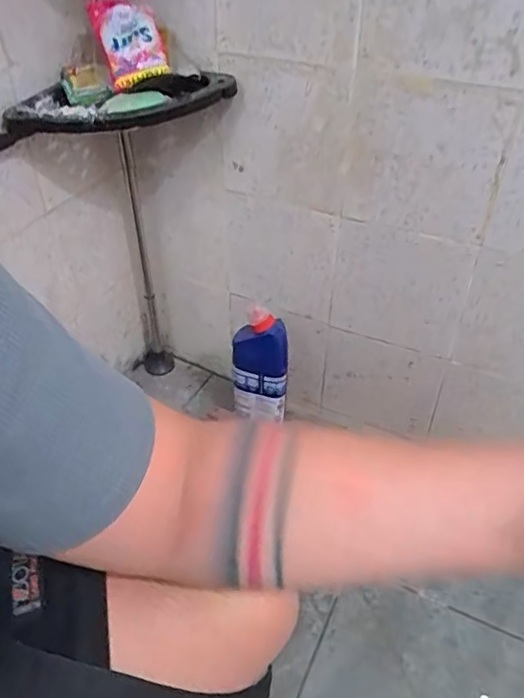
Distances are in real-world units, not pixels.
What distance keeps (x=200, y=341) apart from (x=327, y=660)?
628 millimetres

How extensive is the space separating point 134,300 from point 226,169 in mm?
346

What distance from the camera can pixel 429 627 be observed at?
794 millimetres

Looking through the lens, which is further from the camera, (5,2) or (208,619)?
(5,2)

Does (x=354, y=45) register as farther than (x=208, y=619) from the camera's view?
Yes

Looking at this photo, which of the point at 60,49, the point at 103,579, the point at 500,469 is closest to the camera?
the point at 500,469

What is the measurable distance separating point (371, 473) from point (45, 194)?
2.306 ft

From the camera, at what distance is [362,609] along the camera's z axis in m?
0.814

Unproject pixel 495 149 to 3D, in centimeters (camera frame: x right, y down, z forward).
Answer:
(27.6, -23.6, 66.4)

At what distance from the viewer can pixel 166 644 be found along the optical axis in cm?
38.2

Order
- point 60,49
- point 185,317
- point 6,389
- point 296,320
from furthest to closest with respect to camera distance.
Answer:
point 185,317, point 296,320, point 60,49, point 6,389

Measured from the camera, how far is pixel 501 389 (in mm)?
863

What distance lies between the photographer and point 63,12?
790 mm

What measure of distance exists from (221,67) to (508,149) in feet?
1.365

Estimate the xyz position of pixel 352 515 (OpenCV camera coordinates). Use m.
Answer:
(0.054, 0.100, 0.339)

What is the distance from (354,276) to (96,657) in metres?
0.651

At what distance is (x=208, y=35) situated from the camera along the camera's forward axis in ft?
2.605

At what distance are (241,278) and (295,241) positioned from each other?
155 millimetres

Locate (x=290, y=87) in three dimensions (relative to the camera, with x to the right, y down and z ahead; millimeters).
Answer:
(38, -352, 754)

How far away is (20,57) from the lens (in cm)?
73.8

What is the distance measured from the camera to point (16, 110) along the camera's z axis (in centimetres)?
72.7

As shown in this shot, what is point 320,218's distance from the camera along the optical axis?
85.7 centimetres
